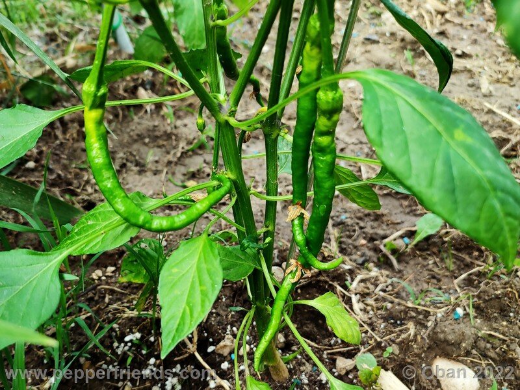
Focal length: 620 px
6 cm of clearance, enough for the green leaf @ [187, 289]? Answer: Yes
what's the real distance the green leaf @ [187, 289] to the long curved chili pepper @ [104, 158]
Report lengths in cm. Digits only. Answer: 9.5
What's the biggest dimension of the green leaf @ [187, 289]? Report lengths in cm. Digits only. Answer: 7.7
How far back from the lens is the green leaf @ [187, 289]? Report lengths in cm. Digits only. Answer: 37.0
